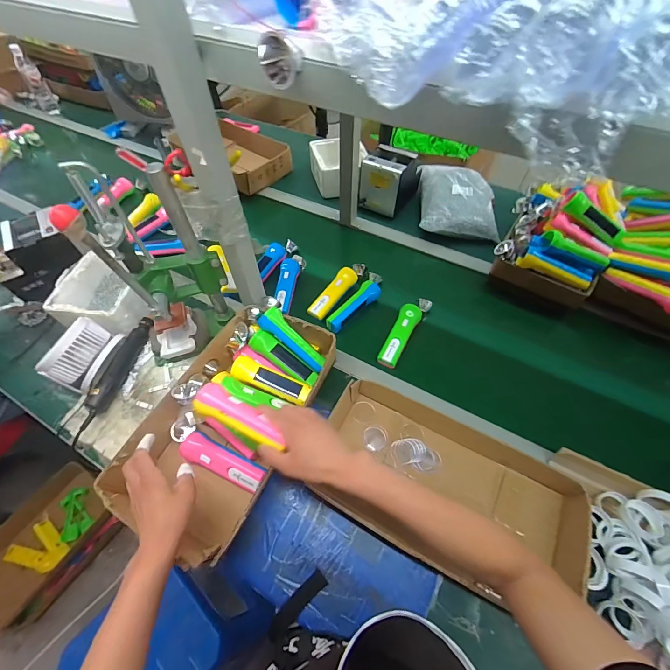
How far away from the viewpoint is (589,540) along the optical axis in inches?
20.10

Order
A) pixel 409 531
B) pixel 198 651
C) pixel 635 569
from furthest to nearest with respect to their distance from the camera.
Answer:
pixel 198 651, pixel 635 569, pixel 409 531

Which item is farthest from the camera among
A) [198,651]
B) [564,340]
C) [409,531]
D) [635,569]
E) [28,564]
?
[28,564]

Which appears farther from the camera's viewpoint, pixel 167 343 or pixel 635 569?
pixel 167 343

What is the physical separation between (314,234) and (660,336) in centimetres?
96.7

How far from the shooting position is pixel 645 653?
47.5cm

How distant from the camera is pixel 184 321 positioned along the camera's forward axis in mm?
697

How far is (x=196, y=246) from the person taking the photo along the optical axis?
0.58 metres

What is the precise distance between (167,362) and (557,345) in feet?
3.21

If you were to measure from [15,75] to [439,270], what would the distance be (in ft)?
6.47

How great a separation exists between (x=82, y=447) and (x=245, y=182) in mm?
814

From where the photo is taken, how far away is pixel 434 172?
98.7cm

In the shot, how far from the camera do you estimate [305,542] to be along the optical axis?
54.3 centimetres

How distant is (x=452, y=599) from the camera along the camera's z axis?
0.50 m

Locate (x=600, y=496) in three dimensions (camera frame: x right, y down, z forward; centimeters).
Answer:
(46.5, 28.3, 57.3)

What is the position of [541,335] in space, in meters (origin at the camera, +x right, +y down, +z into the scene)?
(0.555, 0.002, 0.880)

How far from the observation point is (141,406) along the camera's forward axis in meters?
0.67

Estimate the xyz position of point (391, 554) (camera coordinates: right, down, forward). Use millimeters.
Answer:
(93, 362, 541)

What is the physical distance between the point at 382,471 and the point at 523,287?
642mm

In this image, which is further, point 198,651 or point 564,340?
point 564,340

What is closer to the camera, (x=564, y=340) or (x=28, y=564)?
(x=564, y=340)

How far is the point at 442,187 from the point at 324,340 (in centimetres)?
61.2

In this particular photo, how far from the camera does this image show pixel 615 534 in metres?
0.52
